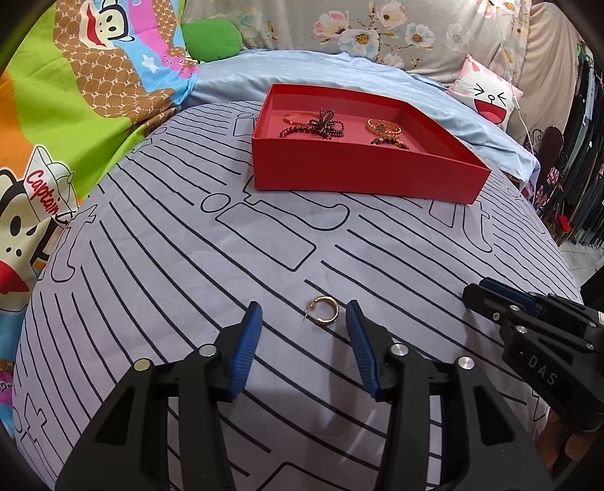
the point at (245, 263) vs the point at (160, 161) closest - The point at (245, 263).
measured depth of the point at (384, 321) - 13 cm.
distance camera to the point at (261, 116) - 20 cm.
viewer distance to the point at (439, 192) - 20 cm.
farther from lens, the point at (286, 60) or the point at (288, 357) - The point at (286, 60).
